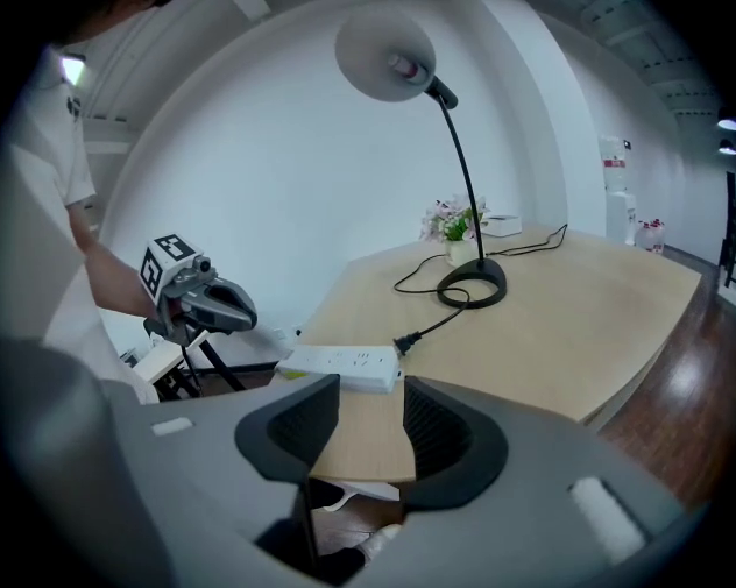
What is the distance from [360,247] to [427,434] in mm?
989

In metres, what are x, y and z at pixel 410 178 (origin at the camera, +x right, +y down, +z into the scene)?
(0.225, -0.613, 0.821)

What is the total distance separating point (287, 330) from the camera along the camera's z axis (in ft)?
4.254

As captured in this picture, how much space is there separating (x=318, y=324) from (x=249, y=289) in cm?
105.6

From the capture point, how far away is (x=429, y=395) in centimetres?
7.4

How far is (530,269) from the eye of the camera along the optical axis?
323 millimetres

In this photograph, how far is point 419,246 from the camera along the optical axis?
840mm

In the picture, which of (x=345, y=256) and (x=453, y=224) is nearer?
(x=453, y=224)

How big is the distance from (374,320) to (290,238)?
0.893m

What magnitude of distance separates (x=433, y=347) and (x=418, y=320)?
0.078 metres

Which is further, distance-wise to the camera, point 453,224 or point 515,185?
point 515,185

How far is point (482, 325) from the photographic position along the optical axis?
0.799 ft

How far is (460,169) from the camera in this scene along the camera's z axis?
76.6 centimetres

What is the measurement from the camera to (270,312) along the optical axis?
1.240 meters

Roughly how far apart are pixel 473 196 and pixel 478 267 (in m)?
0.167

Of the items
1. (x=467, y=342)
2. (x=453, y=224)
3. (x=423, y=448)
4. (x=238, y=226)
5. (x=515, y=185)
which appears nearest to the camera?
(x=423, y=448)

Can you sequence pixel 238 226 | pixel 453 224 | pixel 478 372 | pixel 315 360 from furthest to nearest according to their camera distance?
pixel 238 226, pixel 453 224, pixel 315 360, pixel 478 372

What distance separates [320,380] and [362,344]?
225 mm

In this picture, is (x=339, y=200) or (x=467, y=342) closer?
(x=467, y=342)

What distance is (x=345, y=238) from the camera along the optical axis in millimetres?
981

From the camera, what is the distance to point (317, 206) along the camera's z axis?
0.918 metres

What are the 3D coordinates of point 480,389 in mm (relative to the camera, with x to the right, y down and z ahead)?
(123, 105, 160)

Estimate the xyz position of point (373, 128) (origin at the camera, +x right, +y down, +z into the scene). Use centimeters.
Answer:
(2.5, -87.2, 72.1)
